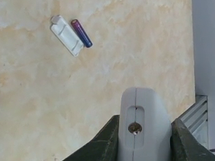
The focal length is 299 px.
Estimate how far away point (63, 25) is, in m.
0.38
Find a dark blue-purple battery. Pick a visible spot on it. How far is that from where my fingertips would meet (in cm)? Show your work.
Where the fingertips would meet: at (145, 125), depth ≈ 14.9 cm
Dark blue-purple battery: at (81, 33), depth ≈ 40.5 cm
Ahead = object depth - fingertip depth = 40.5 - 14.9 = 25.6 cm
Right of the fingertips ≈ -8.8 cm
Down from the fingertips ≈ -9.2 cm
Distance = sqrt(ahead^2 + right^2 + down^2) = sqrt(25.6^2 + (-8.8)^2 + (-9.2)^2) = 28.6 cm
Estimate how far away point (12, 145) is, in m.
0.33
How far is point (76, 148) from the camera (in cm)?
42.2
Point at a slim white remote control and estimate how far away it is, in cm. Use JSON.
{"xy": [145, 149], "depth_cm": 10.7}
